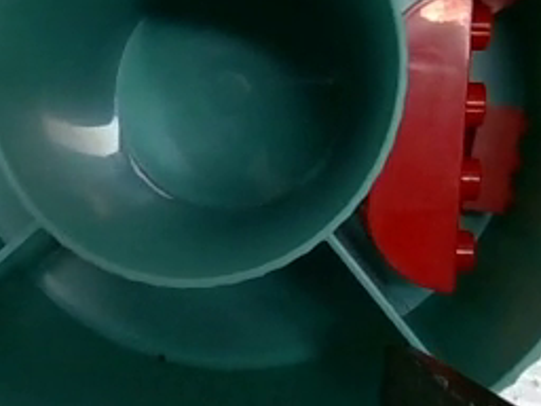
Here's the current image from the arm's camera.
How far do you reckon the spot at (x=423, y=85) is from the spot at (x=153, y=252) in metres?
Roughly 0.073 m

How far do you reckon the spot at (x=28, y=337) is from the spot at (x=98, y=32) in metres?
Roughly 0.069 m

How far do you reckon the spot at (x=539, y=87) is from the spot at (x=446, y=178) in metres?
Roughly 0.028 m

